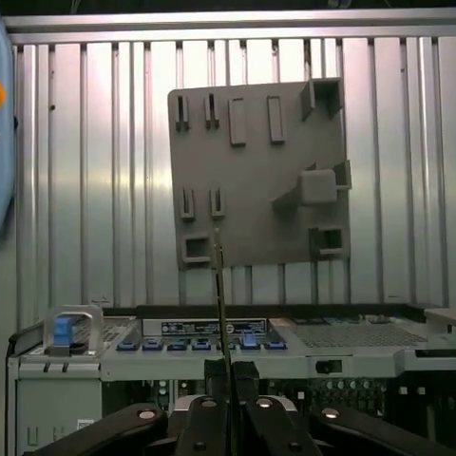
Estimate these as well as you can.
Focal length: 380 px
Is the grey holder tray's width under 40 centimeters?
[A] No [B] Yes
B
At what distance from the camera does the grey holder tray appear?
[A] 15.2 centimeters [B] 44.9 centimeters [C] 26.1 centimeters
B
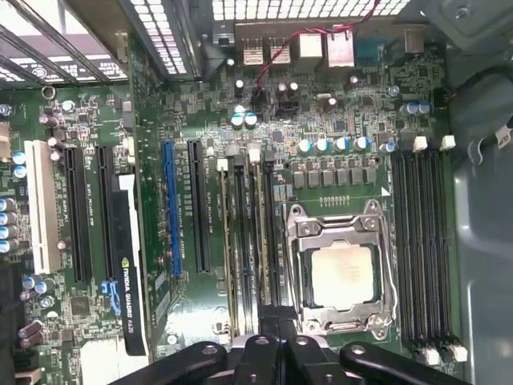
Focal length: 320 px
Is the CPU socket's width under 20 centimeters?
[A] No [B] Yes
B
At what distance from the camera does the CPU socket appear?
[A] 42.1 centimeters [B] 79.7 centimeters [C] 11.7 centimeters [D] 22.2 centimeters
D
